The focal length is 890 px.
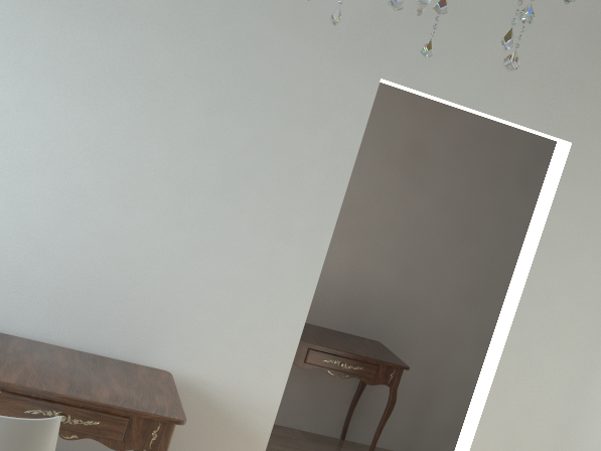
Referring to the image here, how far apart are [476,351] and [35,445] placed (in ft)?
12.2

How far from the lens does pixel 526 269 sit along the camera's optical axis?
3.91 metres

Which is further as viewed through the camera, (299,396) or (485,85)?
(299,396)

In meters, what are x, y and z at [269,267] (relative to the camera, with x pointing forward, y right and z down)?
(3.60, -0.13, 0.17)

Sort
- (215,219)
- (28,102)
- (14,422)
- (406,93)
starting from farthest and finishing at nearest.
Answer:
(406,93)
(215,219)
(28,102)
(14,422)

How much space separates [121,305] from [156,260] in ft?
0.74

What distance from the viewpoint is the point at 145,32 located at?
132 inches

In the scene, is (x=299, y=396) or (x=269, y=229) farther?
(x=299, y=396)

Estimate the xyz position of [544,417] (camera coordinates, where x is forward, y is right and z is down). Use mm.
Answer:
(4009, 1090, 859)

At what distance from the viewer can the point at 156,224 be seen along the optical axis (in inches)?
136

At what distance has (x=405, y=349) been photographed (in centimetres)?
558

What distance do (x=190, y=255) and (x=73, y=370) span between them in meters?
0.67

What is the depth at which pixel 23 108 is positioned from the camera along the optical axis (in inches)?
129

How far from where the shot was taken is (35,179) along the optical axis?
333 cm

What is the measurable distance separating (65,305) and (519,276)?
194cm

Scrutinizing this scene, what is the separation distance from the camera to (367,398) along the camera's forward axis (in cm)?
557

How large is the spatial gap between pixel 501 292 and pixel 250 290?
2560 millimetres

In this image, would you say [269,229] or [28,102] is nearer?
[28,102]

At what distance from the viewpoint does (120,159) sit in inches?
134

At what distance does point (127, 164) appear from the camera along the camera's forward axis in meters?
3.41

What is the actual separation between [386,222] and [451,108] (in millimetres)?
795

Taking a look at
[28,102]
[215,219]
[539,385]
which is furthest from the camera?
[539,385]

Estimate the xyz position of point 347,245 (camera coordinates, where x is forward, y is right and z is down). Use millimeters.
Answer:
(5386, 284, 119)
